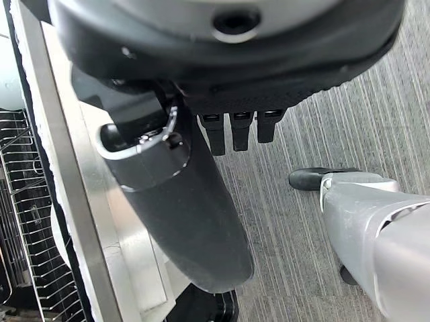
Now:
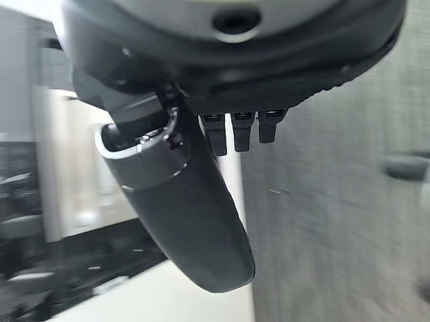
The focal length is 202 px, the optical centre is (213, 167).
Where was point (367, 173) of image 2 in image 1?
[292, 183]
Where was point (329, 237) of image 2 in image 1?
[274, 243]
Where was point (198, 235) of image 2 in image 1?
on the gripper
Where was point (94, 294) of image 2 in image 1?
out of view
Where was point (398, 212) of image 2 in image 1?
[320, 211]
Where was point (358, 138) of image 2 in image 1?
[281, 155]
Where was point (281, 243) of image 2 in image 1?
hidden
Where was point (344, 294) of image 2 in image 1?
[294, 292]
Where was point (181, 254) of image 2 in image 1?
on the gripper
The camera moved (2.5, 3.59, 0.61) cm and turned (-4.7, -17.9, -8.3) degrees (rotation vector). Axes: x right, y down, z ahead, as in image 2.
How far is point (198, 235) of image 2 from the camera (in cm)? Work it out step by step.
Same point in image 1: it moves with the camera, so can't triangulate
Depth by eye ≈ 7.2 cm
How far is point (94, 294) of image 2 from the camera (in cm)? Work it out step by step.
Same point in image 1: out of view, so can't triangulate
Depth by eye ≈ 42.0 cm
